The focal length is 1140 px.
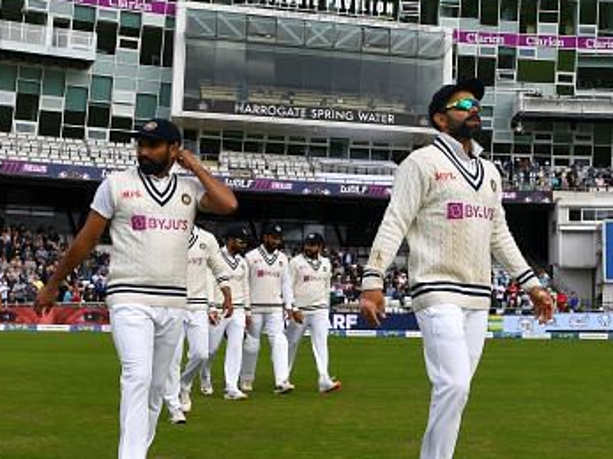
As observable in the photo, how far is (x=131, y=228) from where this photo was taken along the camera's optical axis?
834 centimetres

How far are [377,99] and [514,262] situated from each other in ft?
180

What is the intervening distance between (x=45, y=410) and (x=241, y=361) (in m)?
4.32

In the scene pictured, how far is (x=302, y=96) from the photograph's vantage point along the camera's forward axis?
6159 centimetres

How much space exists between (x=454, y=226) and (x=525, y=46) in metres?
63.6

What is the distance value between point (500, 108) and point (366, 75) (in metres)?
10.5

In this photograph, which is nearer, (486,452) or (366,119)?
(486,452)

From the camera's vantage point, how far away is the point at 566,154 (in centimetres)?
6814

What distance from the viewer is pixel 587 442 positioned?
11.4 m

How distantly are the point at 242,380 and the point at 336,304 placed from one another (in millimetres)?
29487

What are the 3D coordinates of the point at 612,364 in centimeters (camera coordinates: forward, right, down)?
(2610, 706, 314)

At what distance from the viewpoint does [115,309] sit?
27.0 feet

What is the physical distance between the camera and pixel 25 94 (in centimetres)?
6250

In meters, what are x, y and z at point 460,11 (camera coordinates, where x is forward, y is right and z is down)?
(68.60, 9.36, -13.33)

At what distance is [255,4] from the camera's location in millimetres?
64263

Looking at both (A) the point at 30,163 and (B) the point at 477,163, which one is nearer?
(B) the point at 477,163

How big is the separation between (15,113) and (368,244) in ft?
65.6

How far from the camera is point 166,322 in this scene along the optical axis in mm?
8384

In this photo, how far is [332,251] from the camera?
59236 mm

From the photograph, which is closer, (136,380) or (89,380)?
(136,380)

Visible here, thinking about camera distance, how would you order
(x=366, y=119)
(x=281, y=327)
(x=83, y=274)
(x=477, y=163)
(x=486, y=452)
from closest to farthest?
(x=477, y=163), (x=486, y=452), (x=281, y=327), (x=83, y=274), (x=366, y=119)

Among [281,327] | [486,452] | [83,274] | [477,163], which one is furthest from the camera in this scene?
[83,274]

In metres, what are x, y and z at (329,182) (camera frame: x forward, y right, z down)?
(57.55, 1.17, -2.36)
